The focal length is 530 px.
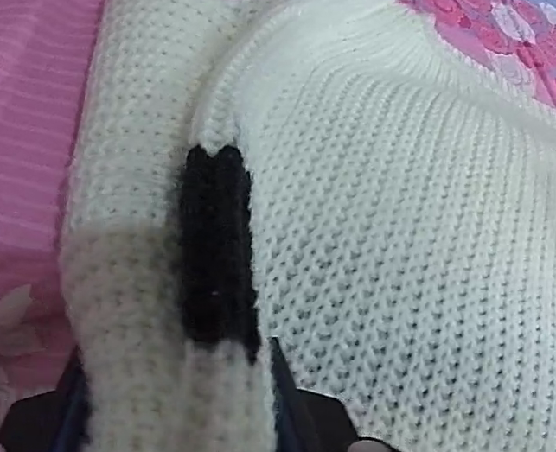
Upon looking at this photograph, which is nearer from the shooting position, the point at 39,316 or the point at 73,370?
the point at 73,370

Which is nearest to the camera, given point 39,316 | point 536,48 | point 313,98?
point 39,316

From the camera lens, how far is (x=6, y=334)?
12.4 centimetres

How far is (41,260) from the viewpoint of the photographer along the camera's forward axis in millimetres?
137

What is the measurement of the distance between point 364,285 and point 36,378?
3.50 inches

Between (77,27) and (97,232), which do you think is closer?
(97,232)

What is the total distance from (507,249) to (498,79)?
0.133 m

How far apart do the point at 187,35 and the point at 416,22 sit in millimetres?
120

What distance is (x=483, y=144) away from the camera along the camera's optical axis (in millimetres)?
181

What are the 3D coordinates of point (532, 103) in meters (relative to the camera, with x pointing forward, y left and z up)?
(0.256, -0.138, 0.063)

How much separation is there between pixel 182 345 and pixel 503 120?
164mm

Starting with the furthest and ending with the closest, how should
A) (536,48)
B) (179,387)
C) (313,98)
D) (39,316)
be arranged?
(536,48), (313,98), (39,316), (179,387)

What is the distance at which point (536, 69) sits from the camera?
0.291 m

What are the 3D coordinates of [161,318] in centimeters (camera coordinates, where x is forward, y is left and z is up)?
(10.3, 2.3, -1.8)

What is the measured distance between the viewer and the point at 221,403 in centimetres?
9.0

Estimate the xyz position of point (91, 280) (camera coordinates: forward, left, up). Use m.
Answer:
(0.108, 0.039, -0.012)

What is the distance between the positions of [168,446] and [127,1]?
13.6 centimetres

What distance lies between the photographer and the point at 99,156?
0.126m

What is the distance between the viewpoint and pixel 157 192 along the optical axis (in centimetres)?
12.0

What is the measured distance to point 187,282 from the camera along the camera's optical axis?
0.333 ft

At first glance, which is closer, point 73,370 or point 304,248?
point 73,370

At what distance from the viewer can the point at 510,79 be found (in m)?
0.272

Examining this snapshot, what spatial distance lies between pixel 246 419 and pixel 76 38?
152 mm
